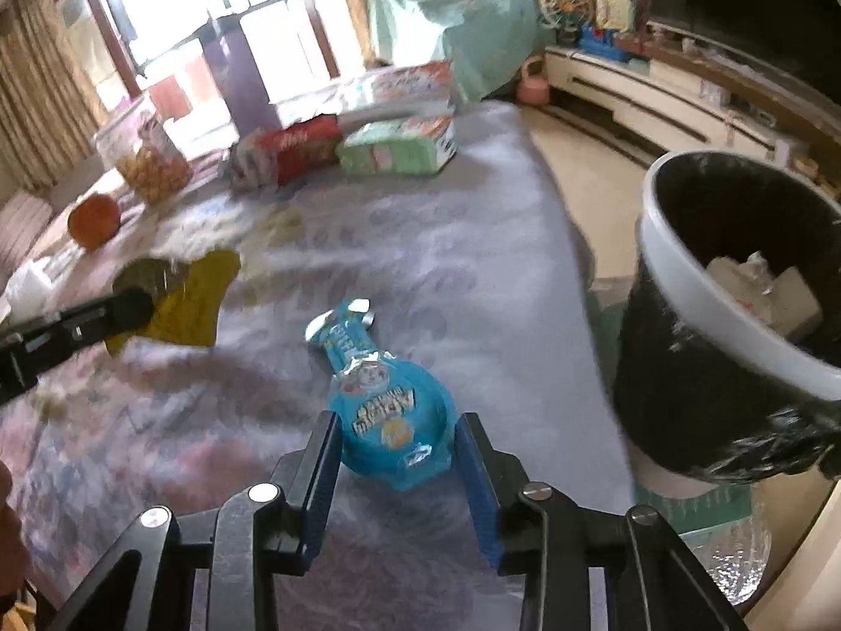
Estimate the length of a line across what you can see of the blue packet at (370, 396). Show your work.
Actual span ≈ 3.6 cm
Edges: (330, 409), (433, 377)
Span in pixels = √((433 − 330)² + (409 − 377)²) = 108 px
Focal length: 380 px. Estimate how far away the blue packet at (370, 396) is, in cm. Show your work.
Depth = focal length × actual span ÷ span in pixels = 380 × 3.6 ÷ 108 = 12.7 cm
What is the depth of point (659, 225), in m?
0.144
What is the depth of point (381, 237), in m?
0.216
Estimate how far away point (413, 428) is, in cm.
11.4
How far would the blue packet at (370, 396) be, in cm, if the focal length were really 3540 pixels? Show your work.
Depth = focal length × actual span ÷ span in pixels = 3540 × 3.6 ÷ 108 = 118.0 cm
